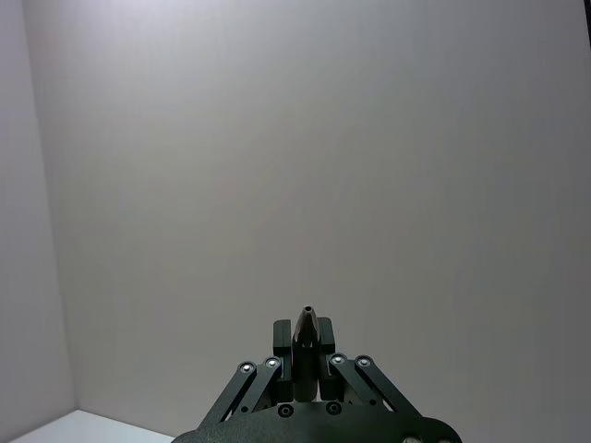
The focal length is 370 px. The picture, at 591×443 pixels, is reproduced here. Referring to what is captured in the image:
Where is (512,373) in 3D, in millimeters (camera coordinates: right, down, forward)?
(219, 152, 360)

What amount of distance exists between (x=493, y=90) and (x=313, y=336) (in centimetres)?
32.4

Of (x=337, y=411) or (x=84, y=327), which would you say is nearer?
(x=337, y=411)

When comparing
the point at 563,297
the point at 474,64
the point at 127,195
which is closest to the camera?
the point at 563,297

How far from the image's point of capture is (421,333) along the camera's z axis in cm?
40.5

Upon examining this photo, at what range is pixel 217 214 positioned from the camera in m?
0.554

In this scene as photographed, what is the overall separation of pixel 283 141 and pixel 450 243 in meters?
0.244

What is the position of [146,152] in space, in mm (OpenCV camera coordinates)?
(-255, -120, 629)

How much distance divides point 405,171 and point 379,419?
0.336 meters

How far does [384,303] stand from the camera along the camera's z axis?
426mm

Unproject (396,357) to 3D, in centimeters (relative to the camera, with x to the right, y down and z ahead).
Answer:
(12.0, 15.8, 42.1)

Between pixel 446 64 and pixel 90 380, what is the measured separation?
0.871 meters

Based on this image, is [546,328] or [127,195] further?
[127,195]

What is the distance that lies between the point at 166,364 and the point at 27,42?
72.8 centimetres

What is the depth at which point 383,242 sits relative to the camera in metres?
0.422

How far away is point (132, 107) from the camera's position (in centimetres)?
64.1

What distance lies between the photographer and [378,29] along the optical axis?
411 mm

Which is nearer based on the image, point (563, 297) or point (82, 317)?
point (563, 297)

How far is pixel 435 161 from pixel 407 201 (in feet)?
0.168

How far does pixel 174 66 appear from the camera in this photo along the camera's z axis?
0.582 m

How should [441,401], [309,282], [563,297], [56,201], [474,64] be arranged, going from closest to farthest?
[563,297] → [474,64] → [441,401] → [309,282] → [56,201]

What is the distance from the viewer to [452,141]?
1.238 ft

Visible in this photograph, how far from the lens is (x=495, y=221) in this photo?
0.361 metres
